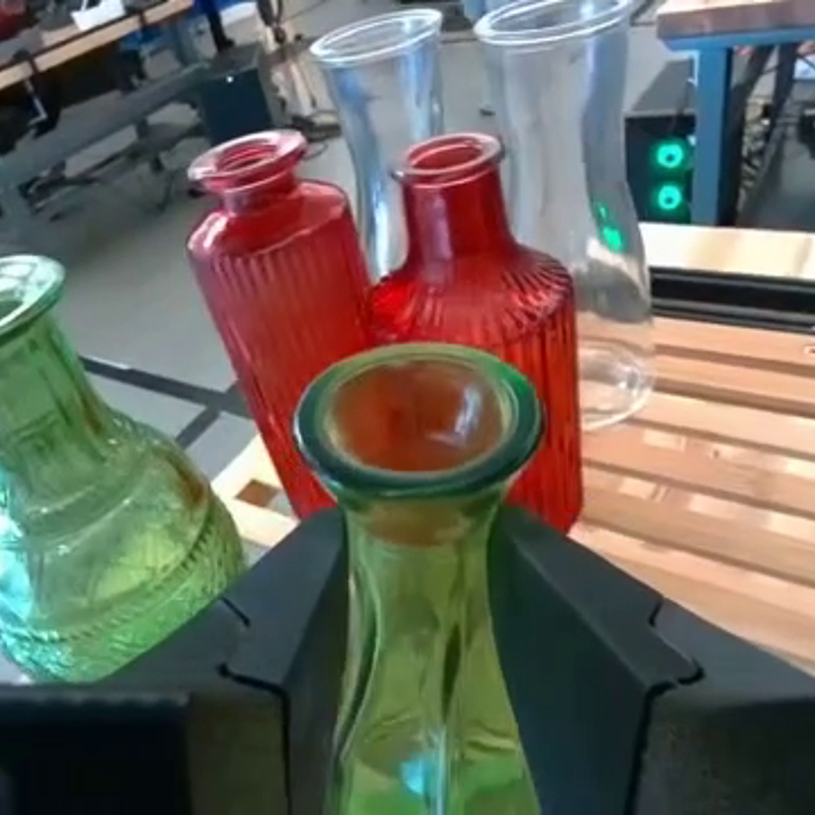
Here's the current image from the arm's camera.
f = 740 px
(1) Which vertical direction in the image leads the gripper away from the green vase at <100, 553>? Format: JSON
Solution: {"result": "up"}
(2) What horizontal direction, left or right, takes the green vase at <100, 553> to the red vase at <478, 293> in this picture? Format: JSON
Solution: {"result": "right"}
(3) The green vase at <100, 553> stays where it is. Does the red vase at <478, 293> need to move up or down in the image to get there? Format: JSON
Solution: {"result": "down"}
